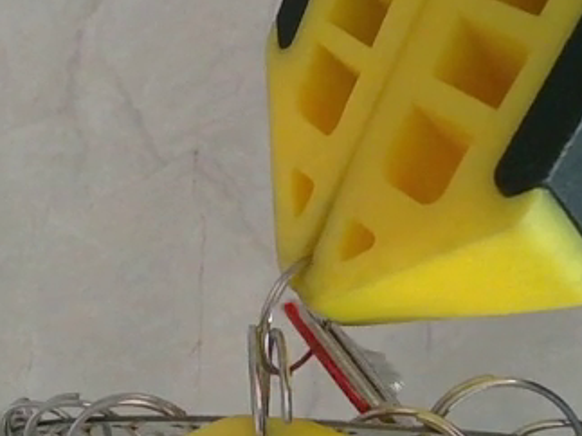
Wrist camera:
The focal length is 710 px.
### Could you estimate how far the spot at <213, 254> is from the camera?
32.9 cm

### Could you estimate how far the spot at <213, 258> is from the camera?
32.8 cm

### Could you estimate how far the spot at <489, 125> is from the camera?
7.6 cm

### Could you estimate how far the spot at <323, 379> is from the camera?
30.0 cm

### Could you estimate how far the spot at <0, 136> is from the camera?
37.4 cm

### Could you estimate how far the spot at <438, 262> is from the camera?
8.2 cm

